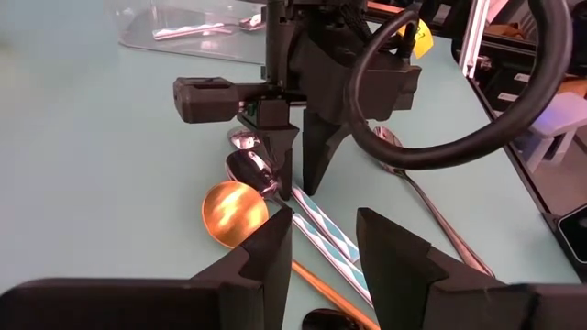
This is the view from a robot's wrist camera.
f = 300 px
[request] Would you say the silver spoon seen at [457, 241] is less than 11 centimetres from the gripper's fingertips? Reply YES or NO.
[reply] NO
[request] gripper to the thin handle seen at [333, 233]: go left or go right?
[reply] right
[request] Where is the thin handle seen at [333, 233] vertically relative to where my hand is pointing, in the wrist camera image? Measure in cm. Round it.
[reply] down by 7
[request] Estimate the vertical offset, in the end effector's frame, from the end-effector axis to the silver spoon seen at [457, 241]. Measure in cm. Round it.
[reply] down by 9
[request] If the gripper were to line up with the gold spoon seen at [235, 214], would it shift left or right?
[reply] left
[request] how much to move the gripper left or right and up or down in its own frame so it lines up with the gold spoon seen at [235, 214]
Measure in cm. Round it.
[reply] left by 5, down by 5
